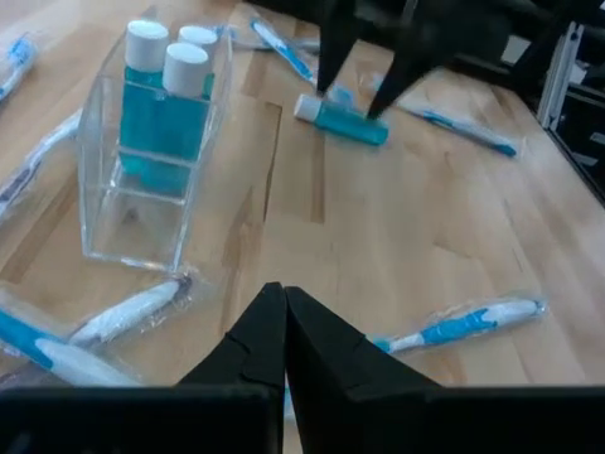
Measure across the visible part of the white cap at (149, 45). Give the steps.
True size ~ 1.5 cm
Edge pixels: (127, 44), (166, 46)
Size in pixels = sqrt((166 - 127)**2 + (46 - 44)**2) = 39 px
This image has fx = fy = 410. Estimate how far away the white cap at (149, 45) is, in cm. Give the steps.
Distance from the camera = focal length * true size / size in pixels = 410 * 1.5 / 39 = 15.8 cm
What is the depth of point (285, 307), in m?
0.092
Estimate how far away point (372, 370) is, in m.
0.063
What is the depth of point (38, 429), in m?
0.036
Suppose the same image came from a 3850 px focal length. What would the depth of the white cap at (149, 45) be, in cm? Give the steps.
Distance from the camera = focal length * true size / size in pixels = 3850 * 1.5 / 39 = 148.1 cm
